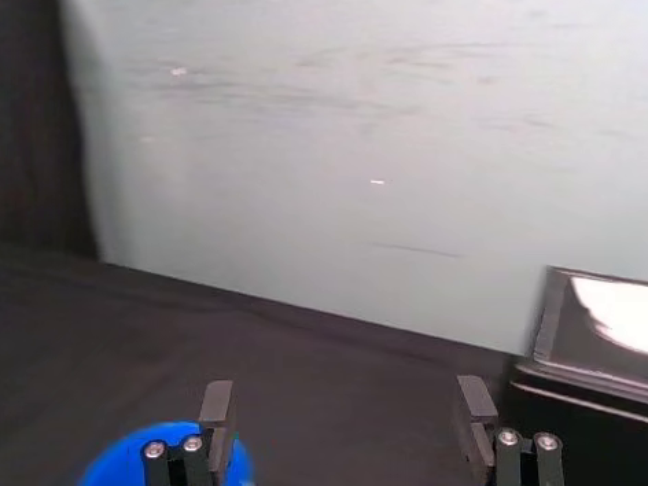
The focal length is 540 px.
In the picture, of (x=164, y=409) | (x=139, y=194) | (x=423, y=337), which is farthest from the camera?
(x=139, y=194)

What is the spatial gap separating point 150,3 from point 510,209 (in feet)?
1.902

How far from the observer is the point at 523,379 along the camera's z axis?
275 mm

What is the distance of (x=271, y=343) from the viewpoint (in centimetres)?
46.3

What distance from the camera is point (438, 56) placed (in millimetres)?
621

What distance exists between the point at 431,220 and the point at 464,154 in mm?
98

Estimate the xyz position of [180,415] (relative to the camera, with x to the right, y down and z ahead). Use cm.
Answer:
(-10.3, 12.4, 38.7)

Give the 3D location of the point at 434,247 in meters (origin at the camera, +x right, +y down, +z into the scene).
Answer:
(0.145, 0.006, 0.718)

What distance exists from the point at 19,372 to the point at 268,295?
1.573ft

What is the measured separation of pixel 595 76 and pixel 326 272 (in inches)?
17.15

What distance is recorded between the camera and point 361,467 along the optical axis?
0.341 meters

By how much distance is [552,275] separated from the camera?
0.362 metres

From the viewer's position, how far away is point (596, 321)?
0.996ft

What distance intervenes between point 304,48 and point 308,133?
0.367ft

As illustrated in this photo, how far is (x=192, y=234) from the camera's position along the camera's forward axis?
91.0cm

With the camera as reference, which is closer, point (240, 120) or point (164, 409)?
point (164, 409)

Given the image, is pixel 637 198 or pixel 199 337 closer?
pixel 199 337

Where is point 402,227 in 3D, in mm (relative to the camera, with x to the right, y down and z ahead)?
(105, -21, 727)

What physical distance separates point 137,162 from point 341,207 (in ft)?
1.241

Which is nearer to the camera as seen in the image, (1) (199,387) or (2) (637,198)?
(1) (199,387)

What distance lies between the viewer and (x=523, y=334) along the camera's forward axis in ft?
2.323

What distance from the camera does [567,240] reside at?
25.08 inches

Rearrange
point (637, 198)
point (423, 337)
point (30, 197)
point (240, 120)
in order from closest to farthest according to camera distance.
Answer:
point (423, 337) < point (637, 198) < point (240, 120) < point (30, 197)
